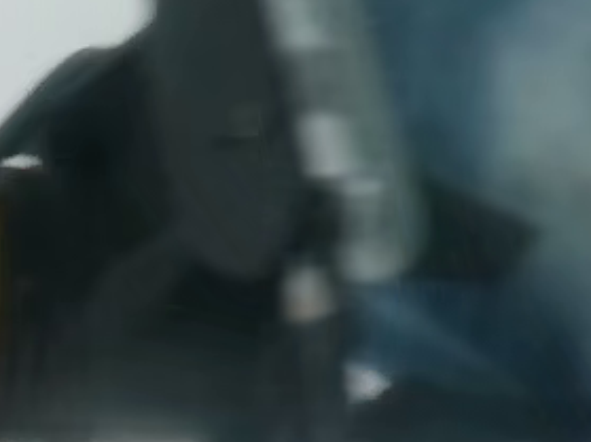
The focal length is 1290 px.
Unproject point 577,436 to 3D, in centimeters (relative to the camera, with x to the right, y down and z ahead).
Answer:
(7.1, 5.5, 32.7)

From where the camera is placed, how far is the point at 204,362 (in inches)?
9.65

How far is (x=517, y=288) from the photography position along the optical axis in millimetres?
350

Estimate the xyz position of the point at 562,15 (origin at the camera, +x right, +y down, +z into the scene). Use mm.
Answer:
(75, -58, 357)

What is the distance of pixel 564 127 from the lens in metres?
0.350

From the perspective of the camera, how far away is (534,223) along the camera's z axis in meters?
0.350

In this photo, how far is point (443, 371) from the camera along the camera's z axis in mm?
361

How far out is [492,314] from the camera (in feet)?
1.164

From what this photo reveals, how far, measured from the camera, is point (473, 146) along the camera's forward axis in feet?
1.216

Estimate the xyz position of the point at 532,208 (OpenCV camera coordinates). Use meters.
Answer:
(0.065, -0.003, 0.352)

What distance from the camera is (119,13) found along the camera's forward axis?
1.654 ft

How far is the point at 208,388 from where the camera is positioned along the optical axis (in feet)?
0.808
